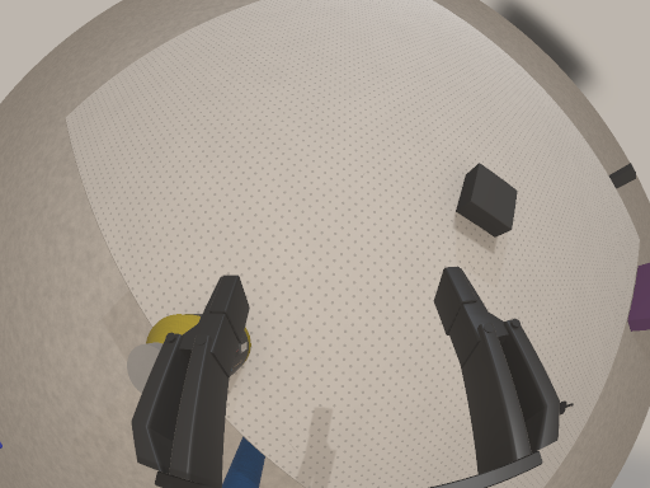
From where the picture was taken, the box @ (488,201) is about 29.8 centimeters away.
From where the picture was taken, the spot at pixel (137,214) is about 28.5 centimeters away.
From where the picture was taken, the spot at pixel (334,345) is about 27.5 centimeters away.
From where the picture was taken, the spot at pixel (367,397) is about 26.3 centimeters away.
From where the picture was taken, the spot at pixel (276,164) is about 32.0 centimeters away.
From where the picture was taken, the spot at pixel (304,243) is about 29.9 centimeters away.
